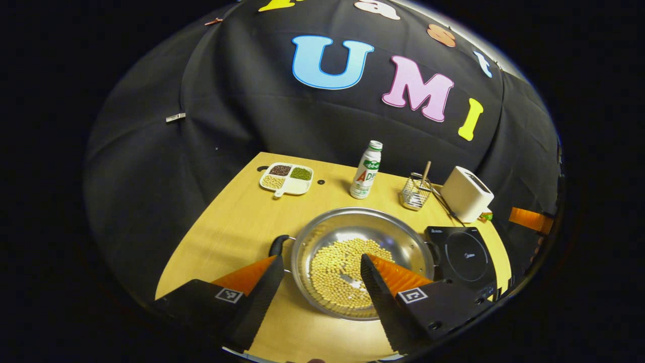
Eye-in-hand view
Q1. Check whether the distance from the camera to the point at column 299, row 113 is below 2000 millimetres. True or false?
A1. True

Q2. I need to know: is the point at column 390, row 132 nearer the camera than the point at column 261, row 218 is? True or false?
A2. False

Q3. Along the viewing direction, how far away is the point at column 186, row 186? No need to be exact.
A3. 642 millimetres

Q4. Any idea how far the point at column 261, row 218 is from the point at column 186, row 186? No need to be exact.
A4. 636 millimetres

